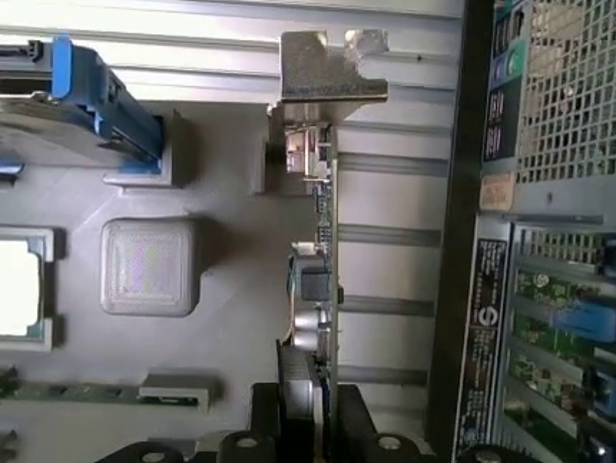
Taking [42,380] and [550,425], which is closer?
[550,425]

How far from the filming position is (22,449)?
0.299m

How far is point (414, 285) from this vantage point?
1.047ft

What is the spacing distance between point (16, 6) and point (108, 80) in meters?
0.186

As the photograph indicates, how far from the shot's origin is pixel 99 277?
299 millimetres

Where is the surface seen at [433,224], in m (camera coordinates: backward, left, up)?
(-0.319, -0.069, 0.004)

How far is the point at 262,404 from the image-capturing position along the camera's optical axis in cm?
13.3

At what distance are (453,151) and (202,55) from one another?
5.73 inches

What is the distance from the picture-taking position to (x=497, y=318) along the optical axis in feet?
0.997

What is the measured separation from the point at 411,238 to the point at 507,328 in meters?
0.068

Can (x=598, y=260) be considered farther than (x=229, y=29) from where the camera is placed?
No

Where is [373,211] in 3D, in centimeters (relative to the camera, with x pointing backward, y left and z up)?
(-31.7, -3.6, 1.1)

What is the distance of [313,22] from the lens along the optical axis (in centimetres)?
31.2

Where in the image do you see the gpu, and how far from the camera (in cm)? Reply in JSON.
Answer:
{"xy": [314, 296], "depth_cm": 14.6}

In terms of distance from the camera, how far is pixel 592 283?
196mm

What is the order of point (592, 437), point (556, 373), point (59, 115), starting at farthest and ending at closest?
point (556, 373), point (592, 437), point (59, 115)

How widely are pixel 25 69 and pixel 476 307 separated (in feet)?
0.795

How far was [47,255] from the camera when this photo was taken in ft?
0.940
